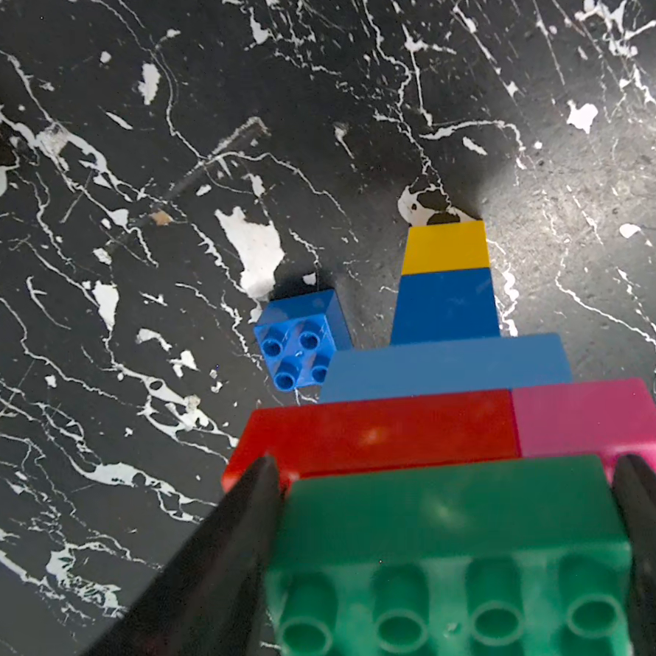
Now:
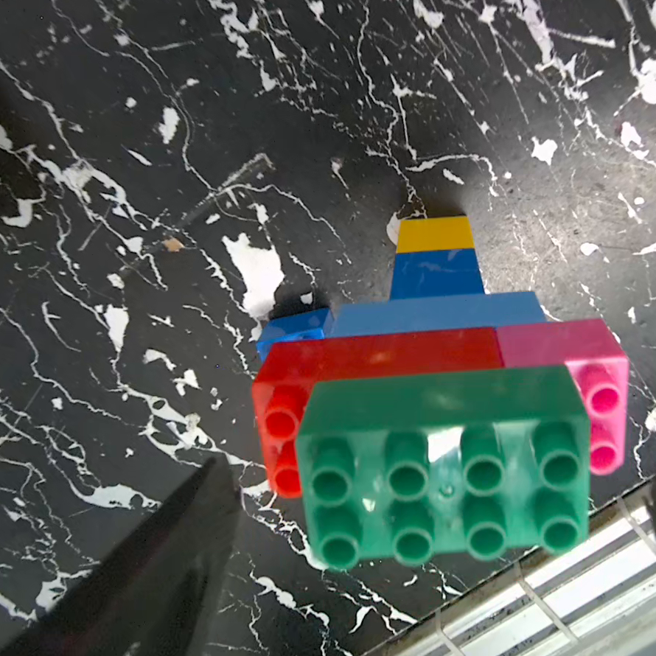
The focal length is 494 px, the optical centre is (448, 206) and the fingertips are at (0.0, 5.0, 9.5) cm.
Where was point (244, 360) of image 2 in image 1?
[244, 343]
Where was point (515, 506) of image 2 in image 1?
[537, 641]
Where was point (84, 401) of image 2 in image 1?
[78, 379]
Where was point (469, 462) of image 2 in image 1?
[478, 608]
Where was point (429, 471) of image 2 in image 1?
[427, 614]
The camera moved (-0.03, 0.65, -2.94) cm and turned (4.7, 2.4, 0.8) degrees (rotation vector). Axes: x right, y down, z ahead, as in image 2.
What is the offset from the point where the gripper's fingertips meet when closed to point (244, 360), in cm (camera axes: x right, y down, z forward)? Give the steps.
In image 1: (244, 343)
Lens distortion: small
With the camera's turn undone = (244, 343) rotated by (-4.7, -2.4, -0.8) degrees = (216, 394)
Parallax in y = 394 - 360 = 34 px
Pixels from centre = 394 - 206 = 188 px
Depth = (focal length · move down - pixels from centre · move ahead) / parallax = (494 · 0.65 - 188 · (-2.94)) / 34 = (321.1 - (-552.72)) / 34 = 873.82 / 34 = 25.7 cm
Right of the camera ≈ -10.6 cm
Down from the camera ≈ 7.6 cm
From the fingertips = (right, down, depth) - fingertips = (-10.6, 7.6, 25.7) - (0.0, 5.0, 9.5) = (-10.6, 2.6, 16.2) cm
Is that point where the fingertips would close? no
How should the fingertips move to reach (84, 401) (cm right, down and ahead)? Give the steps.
In image 1: (78, 379)
Lens distortion: small
With the camera's turn undone = (78, 379) rotated by (-4.7, -2.4, -0.8) degrees = (34, 439)
Parallax in x = 34 - 84 = -50 px
Pixels from centre = 34 - 448 = -414 px
Depth = (focal length · move right - pixels from centre · move ahead) / parallax = (494 · (-0.03) - (-414) · (-2.94)) / (-50) = (-14.82 - 1217.16) / (-50) = -1231.98 / (-50) = 24.6 cm
Right of the camera ≈ -18.2 cm
Down from the camera ≈ 9.1 cm
From the fingertips = (right, down, depth) - fingertips = (-18.2, 9.1, 24.6) - (0.0, 5.0, 9.5) = (-18.2, 4.1, 15.1) cm
Is that point where the fingertips would close? no
